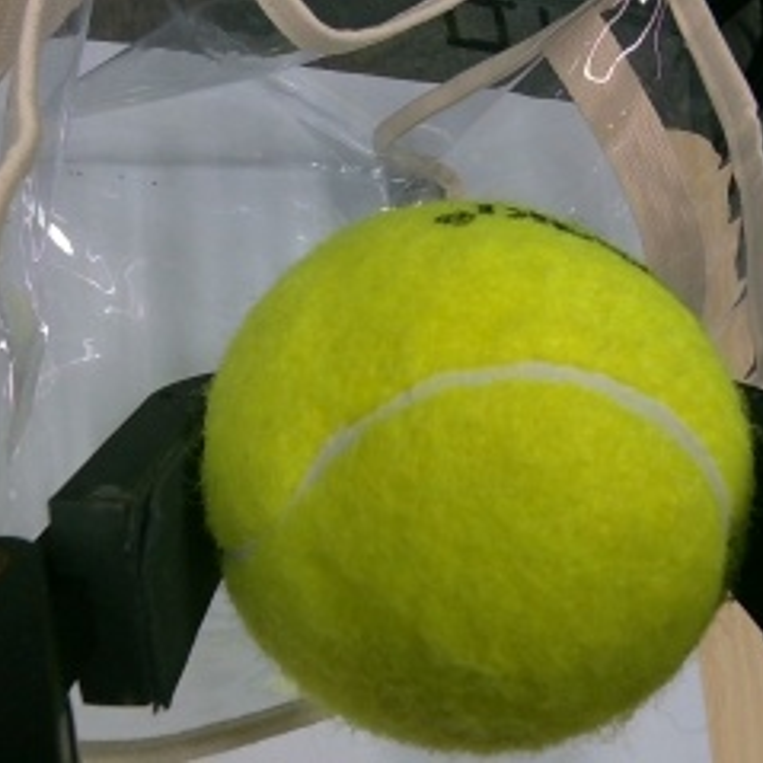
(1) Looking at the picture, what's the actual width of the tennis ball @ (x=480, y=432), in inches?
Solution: 2.3 inches
